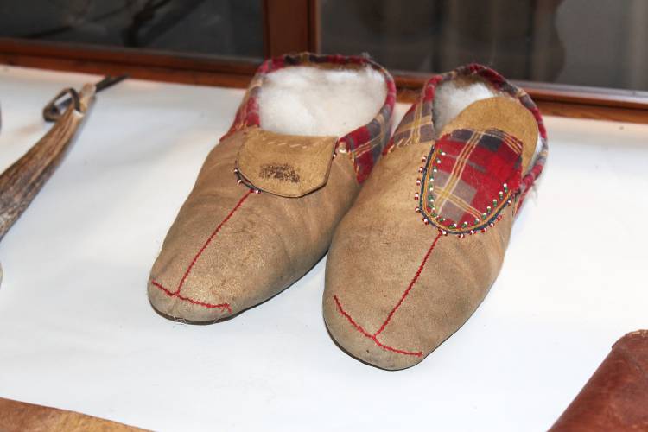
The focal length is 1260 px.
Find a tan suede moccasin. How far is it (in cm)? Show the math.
Position in the image: (432, 218)
Opposite edges: (362, 360), (505, 80)
Span in the image = √((505 - 362)² + (360 - 80)²) = 314 px
True span ≈ 20.0 cm
Depth = focal length × true span / span in the image = 1260 × 20.0 / 314 = 80.3 cm
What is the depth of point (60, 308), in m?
0.829
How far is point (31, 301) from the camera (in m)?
0.837
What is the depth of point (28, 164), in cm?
94.3
